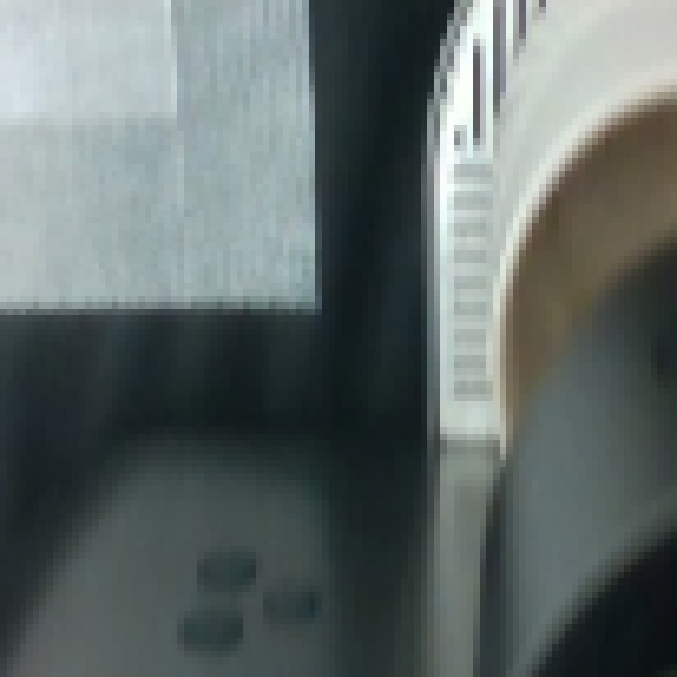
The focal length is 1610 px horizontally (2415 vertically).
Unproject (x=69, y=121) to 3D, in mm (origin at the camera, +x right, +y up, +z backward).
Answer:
(-82, 44, -492)

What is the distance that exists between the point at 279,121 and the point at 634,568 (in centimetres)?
28.2

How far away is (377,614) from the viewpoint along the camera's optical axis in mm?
412

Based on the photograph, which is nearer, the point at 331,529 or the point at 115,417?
the point at 331,529

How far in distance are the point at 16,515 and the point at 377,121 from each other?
151 millimetres

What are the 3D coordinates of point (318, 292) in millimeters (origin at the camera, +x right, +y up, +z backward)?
(-6, 9, -492)

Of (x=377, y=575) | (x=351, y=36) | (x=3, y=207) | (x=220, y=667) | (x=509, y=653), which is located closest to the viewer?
(x=509, y=653)

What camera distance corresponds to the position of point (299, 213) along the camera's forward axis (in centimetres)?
48.7

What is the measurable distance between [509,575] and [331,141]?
0.246 m

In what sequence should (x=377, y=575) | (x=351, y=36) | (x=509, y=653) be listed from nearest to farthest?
(x=509, y=653) → (x=377, y=575) → (x=351, y=36)

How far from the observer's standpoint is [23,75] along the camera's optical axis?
19.28 inches

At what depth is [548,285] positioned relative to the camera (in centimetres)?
44.0

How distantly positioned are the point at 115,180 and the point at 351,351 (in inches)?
3.16

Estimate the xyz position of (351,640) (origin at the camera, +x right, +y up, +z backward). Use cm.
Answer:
(0.3, -5.1, -40.3)

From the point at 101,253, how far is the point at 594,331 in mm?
266

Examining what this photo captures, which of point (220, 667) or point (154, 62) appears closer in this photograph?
point (220, 667)

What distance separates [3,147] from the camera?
19.56 inches

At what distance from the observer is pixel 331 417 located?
0.497 meters

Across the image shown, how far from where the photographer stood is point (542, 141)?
37.6cm

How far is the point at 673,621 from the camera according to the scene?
0.702ft

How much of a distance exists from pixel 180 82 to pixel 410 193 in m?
0.072

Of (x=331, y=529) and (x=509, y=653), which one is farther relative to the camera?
(x=331, y=529)

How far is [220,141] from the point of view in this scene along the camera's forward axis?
48.5 centimetres
